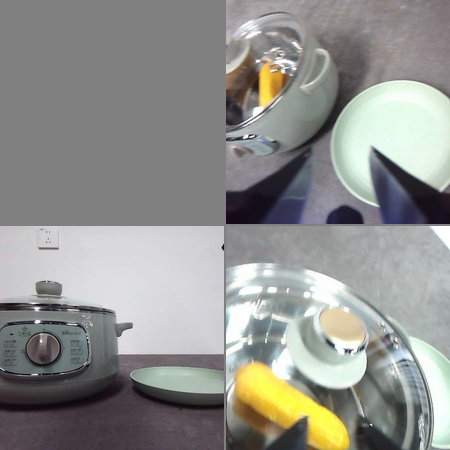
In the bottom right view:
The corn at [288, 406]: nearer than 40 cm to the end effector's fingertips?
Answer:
Yes
